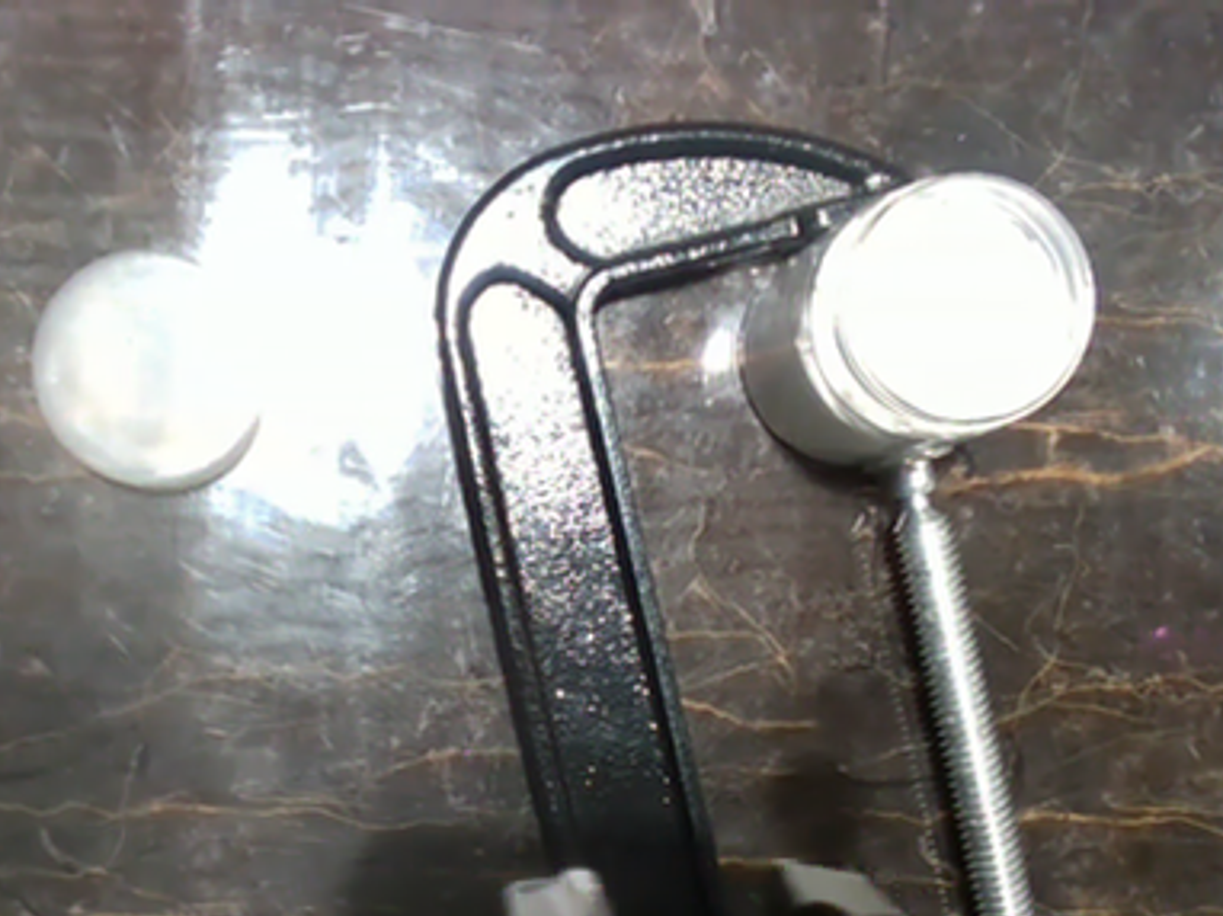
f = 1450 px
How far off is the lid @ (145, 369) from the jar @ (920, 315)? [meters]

Approx. 0.204 meters

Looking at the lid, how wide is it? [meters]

Approx. 0.062 meters

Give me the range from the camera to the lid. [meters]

Approx. 0.402 meters

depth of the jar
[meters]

Approx. 0.353 meters

